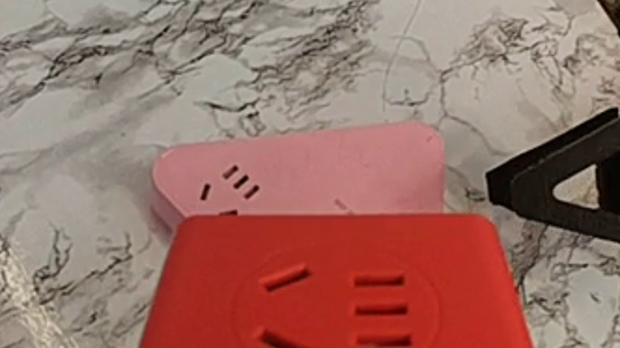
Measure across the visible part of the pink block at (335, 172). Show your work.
True size ≈ 13.1 cm
Opposite edges: (154, 182), (445, 166)
Apparent size = sqrt((445 - 154)^2 + (182 - 166)^2) = 291 px
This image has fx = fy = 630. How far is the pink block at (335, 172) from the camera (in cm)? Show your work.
Distance from the camera = focal length * true size / apparent size = 630 * 13.1 / 291 = 28.4 cm
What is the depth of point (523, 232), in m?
0.348
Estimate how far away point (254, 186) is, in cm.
26.6
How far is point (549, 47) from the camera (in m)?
0.473
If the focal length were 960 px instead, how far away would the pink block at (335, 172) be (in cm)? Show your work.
Distance from the camera = focal length * true size / apparent size = 960 * 13.1 / 291 = 43.2 cm
